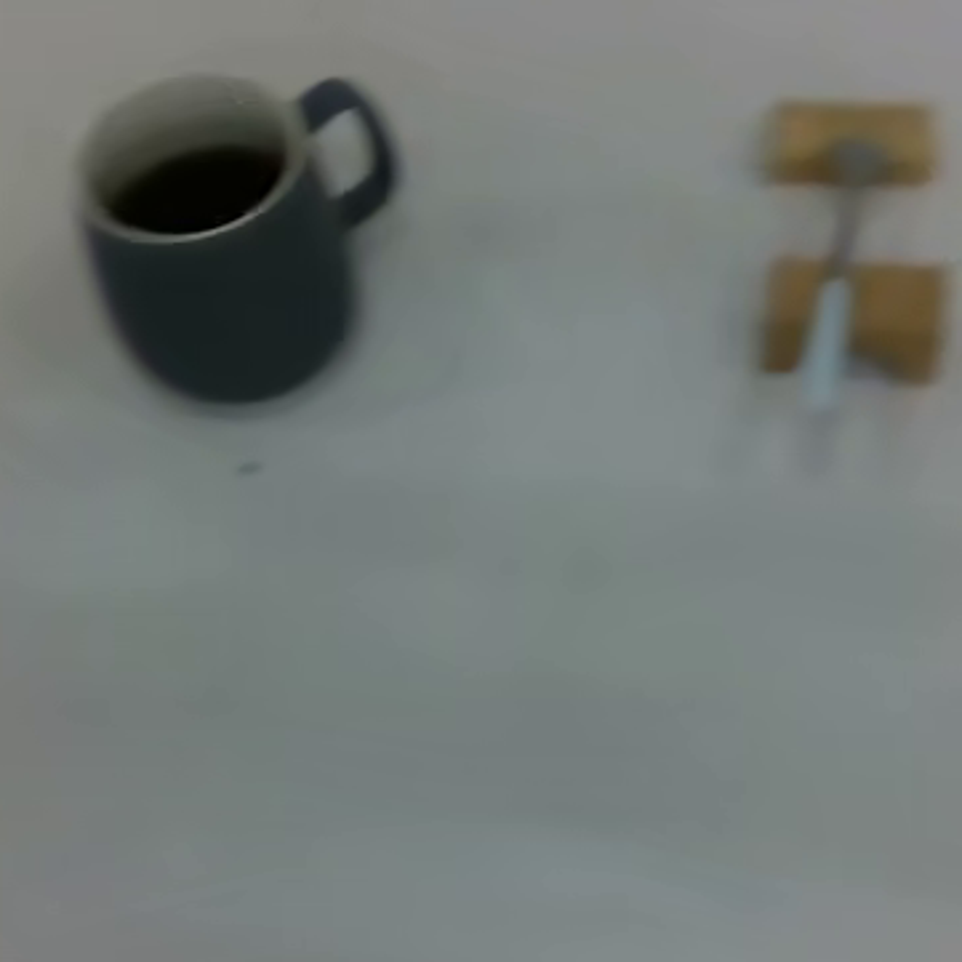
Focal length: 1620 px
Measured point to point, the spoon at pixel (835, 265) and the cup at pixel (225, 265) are 8.4 inches apart.
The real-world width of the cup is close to 3.7 inches.
